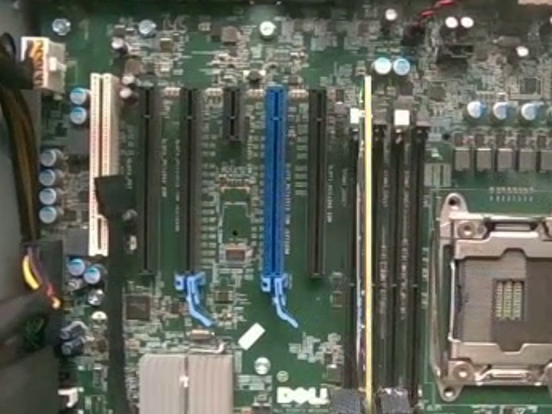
<question>the spot at (132, 3) further than 200 millimetres from cam
1. Yes
2. No</question>
<answer>1. Yes</answer>
<question>the spot at (148, 344) further than 200 millimetres from cam
1. No
2. Yes</question>
<answer>2. Yes</answer>
<question>the spot at (351, 242) further than 200 millimetres from cam
1. Yes
2. No</question>
<answer>1. Yes</answer>
